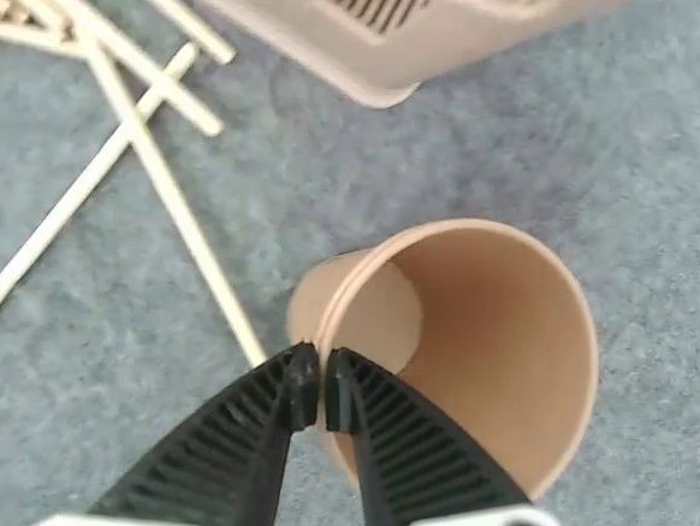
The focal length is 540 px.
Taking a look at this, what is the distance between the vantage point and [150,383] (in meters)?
0.206

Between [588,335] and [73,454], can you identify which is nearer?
[588,335]

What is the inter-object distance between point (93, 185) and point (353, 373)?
126 mm

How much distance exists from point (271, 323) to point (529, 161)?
0.129m

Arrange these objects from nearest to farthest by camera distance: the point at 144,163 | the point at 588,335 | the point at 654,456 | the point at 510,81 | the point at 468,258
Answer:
the point at 588,335
the point at 468,258
the point at 144,163
the point at 510,81
the point at 654,456

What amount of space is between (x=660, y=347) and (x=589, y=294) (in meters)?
0.052

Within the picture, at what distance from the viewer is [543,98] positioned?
22.9cm

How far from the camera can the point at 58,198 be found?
189 millimetres

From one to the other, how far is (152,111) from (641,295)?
230 mm

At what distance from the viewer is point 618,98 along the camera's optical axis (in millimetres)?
238

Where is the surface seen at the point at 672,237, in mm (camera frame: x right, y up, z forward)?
(155, 12, 258)

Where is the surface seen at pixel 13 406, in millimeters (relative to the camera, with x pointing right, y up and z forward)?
(-119, -51, 195)

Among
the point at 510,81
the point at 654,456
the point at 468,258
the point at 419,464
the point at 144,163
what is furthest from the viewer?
the point at 654,456

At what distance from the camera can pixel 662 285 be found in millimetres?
261

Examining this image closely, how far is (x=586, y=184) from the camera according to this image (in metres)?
0.241

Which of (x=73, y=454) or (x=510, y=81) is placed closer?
(x=73, y=454)

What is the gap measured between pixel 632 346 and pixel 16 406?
264 millimetres

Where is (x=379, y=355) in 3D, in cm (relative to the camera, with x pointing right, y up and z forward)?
(1.2, -3.8, 21.9)

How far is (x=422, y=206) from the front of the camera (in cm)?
22.3

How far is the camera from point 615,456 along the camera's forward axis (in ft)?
0.885

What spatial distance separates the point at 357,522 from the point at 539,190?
16.5 centimetres

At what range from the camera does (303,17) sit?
164 mm

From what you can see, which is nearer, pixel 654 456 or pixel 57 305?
pixel 57 305
